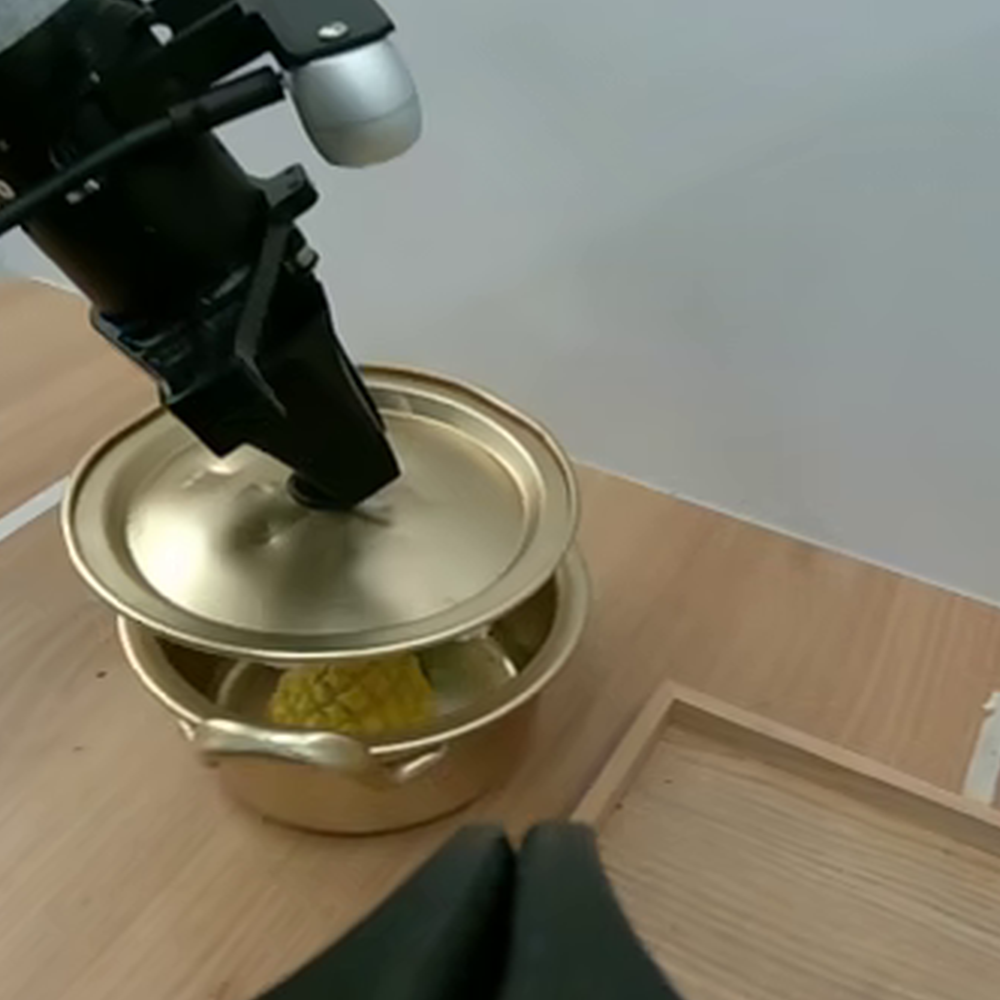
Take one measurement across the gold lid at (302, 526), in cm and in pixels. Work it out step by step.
Actual size ≈ 16.8 cm
Edge pixels: (82, 572), (572, 471)
Apparent size = sqrt((572 - 82)^2 + (572 - 471)^2) = 500 px
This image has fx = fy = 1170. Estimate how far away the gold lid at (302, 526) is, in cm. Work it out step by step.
Distance = focal length * actual size / apparent size = 1170 * 16.8 / 500 = 39.3 cm
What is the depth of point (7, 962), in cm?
37.3
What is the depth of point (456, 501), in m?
0.415
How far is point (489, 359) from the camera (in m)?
0.611
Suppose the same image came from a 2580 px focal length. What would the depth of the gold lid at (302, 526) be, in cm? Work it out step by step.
Distance = focal length * actual size / apparent size = 2580 * 16.8 / 500 = 86.7 cm
